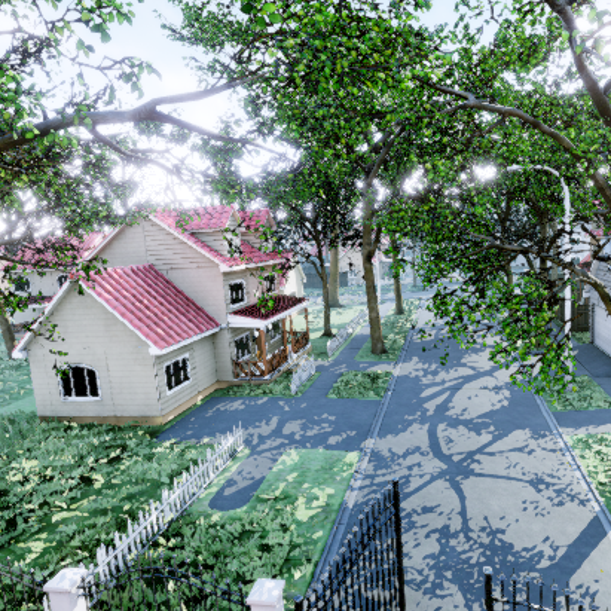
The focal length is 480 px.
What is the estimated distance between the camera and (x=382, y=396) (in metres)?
22.6

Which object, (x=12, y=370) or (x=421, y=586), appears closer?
(x=421, y=586)

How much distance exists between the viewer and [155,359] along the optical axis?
2102 centimetres

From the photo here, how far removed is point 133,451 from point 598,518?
50.4ft

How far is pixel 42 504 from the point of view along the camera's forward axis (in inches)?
623

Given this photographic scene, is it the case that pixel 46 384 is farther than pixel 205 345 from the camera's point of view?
No

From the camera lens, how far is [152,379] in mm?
21176

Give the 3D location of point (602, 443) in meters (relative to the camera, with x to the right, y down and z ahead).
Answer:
(10.22, 4.76, 15.04)

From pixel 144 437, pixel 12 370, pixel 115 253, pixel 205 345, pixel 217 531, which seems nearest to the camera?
pixel 217 531

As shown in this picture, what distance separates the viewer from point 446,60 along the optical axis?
7820mm

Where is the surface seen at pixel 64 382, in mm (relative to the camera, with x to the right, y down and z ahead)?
(-10262, 3378, 22515)

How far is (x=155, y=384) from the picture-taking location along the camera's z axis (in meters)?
21.2

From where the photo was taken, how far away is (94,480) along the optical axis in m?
16.2

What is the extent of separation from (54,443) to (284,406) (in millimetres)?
8879

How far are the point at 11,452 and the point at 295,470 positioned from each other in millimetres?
11288

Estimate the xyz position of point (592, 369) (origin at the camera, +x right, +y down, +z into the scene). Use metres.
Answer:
(14.65, 3.28, 22.42)

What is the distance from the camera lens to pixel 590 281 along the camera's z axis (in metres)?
12.1

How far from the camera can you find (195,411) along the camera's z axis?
2251cm

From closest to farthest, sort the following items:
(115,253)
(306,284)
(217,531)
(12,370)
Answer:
(217,531), (115,253), (12,370), (306,284)

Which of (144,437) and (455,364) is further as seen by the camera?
(455,364)

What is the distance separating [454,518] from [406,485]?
7.09ft

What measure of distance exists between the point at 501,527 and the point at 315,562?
15.6ft

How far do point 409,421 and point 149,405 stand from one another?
11.0 metres
